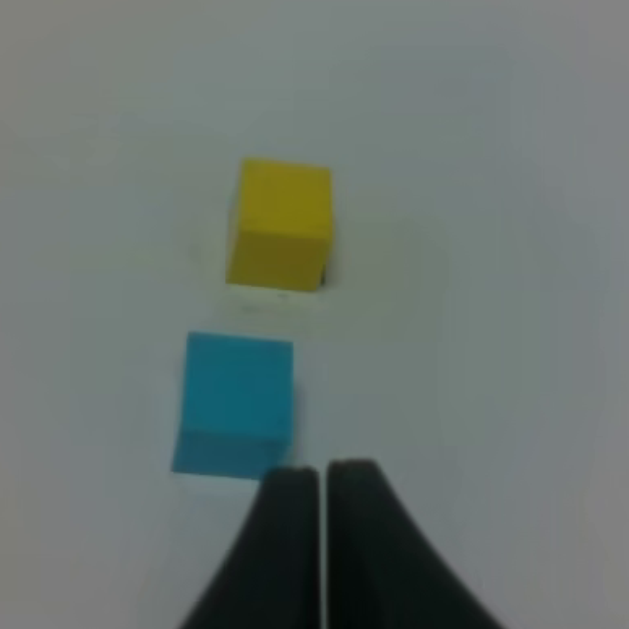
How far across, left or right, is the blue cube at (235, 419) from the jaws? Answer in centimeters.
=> 1.2cm to the left.
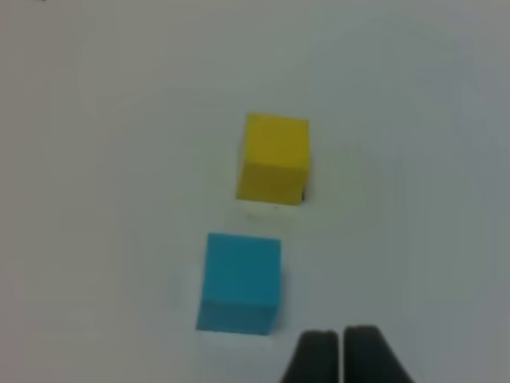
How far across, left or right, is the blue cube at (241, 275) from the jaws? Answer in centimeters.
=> 3.3cm to the left.
